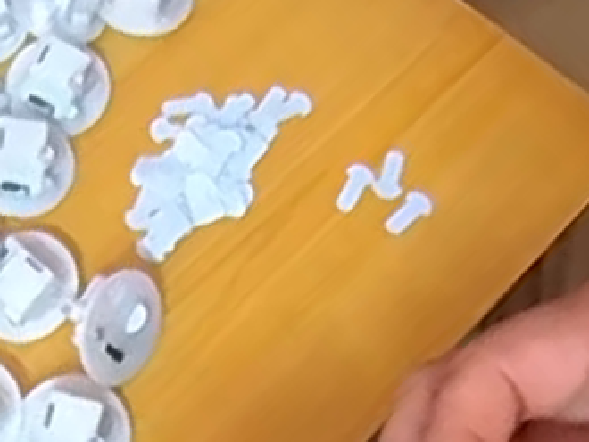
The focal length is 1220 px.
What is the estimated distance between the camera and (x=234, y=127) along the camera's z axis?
39.1cm

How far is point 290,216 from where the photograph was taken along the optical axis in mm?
382

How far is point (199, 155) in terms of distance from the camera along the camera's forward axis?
386mm

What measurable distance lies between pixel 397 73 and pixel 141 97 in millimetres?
84

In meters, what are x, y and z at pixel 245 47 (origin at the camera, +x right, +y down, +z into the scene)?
(-0.016, -0.058, 0.406)

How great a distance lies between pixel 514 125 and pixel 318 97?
62 mm

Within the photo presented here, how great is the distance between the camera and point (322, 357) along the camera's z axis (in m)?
0.37

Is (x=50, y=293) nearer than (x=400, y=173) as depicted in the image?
Yes

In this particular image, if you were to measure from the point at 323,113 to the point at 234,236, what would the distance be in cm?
5.3

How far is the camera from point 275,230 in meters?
0.38

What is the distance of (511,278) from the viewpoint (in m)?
0.38

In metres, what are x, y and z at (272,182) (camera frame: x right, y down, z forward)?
(-0.007, -0.012, 0.386)

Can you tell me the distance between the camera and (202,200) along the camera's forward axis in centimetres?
38.1

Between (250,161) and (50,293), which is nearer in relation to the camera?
(50,293)

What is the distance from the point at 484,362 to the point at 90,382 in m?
0.12

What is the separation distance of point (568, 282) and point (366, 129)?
119 mm

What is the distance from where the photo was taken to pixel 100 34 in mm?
396

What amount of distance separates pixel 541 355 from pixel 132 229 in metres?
0.14

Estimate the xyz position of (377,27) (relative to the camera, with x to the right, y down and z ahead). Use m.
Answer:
(0.028, -0.065, 0.411)

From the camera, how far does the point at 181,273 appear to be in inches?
14.63
